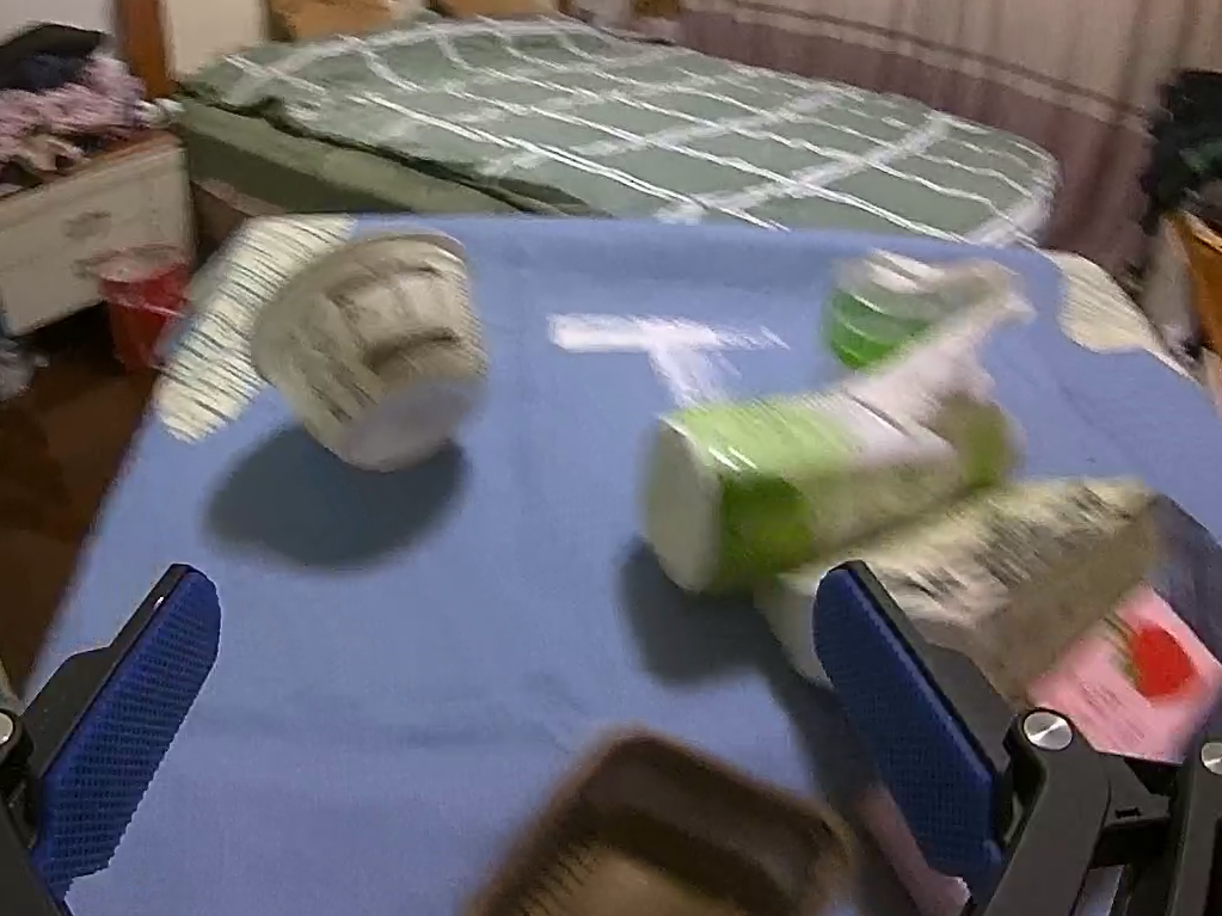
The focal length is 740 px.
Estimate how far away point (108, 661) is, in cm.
7.8
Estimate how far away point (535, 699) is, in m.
0.19
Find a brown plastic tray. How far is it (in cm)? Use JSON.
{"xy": [656, 904], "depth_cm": 13.7}
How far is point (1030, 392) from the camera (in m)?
0.32
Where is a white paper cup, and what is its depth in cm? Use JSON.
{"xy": [370, 338], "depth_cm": 23.3}
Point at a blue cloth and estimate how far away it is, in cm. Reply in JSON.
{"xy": [430, 634], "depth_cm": 21.1}
